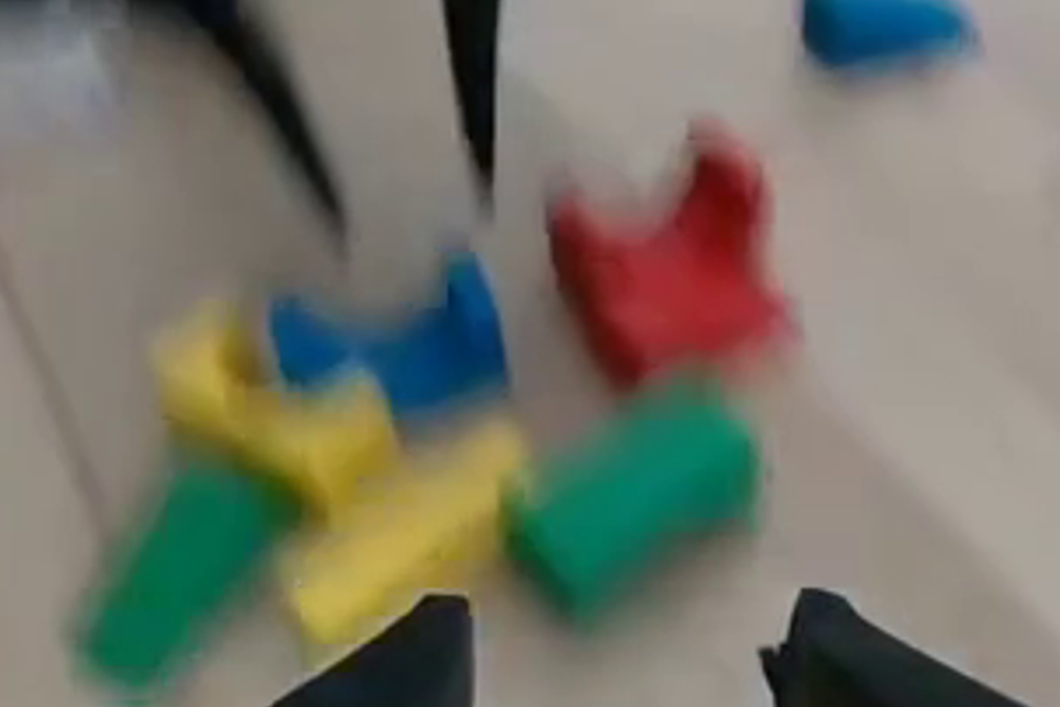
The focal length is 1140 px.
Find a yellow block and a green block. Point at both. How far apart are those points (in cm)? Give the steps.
Yellow block: at (411, 537), depth ≈ 28.3 cm
Green block: at (659, 481), depth ≈ 27.0 cm
Difference in the image plane ≈ 6.2 cm
Depth difference = 28.3 − 27.0 = 1.3 cm
Distance = √(difference in the image plane² + depth difference²) = √(6.2² + 1.3²) = 6.3 cm
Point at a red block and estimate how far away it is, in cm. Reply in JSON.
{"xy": [676, 306], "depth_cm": 31.8}
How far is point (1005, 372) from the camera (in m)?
0.319
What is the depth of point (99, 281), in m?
0.364
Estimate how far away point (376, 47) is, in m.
0.430
